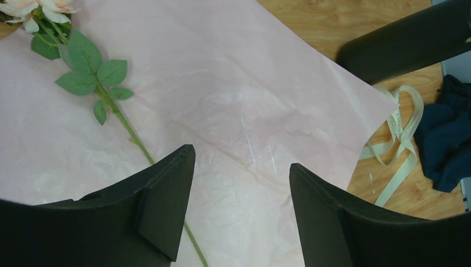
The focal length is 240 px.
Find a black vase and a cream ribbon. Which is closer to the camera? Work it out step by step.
Black vase: pixel (422, 39), depth ≈ 33.8 cm
Cream ribbon: pixel (373, 150), depth ≈ 49.9 cm
Compare the depths: 33.8 < 49.9
Closer to the camera: black vase
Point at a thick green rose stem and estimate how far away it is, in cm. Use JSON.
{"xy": [108, 102], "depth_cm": 32.0}
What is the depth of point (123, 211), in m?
0.066
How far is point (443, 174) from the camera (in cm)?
54.7
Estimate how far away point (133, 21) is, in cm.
35.4
